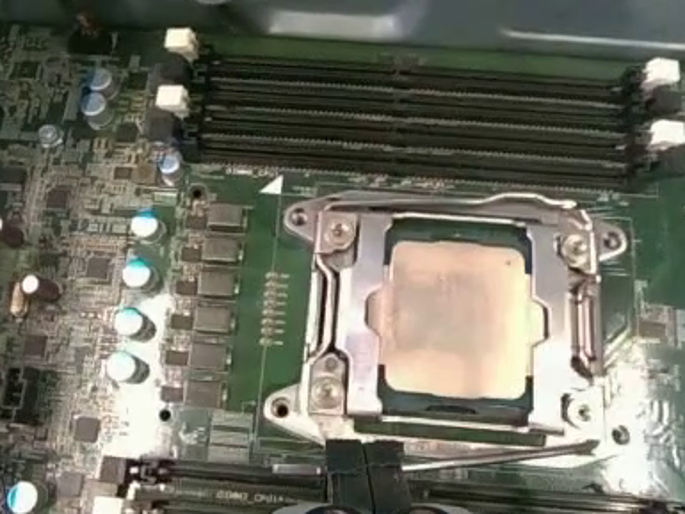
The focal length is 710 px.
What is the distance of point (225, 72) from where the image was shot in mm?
220

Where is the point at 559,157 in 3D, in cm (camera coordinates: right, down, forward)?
(6.7, -3.1, 21.9)

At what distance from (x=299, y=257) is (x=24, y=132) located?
0.098 meters

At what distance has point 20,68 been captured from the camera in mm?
225

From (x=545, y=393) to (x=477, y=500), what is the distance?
34 millimetres

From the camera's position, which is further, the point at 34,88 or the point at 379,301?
the point at 34,88

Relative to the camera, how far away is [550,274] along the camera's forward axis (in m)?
0.204

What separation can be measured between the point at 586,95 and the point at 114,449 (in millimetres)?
176

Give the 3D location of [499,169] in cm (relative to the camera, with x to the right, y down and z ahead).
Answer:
(4.8, -2.7, 21.6)

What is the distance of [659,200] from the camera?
0.217m

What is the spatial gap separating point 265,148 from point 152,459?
0.312 feet

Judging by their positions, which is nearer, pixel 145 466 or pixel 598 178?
pixel 145 466

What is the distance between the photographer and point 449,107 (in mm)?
220

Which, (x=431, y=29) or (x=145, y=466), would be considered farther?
(x=431, y=29)

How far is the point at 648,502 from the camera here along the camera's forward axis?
0.194 metres

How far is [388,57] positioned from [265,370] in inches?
4.19

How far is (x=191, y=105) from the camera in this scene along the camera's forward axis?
0.208m

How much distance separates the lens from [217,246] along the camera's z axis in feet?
0.676

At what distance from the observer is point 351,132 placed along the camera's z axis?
0.715 ft

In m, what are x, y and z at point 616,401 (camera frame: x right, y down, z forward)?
(0.076, 0.040, 0.202)

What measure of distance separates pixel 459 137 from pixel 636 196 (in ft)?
0.186
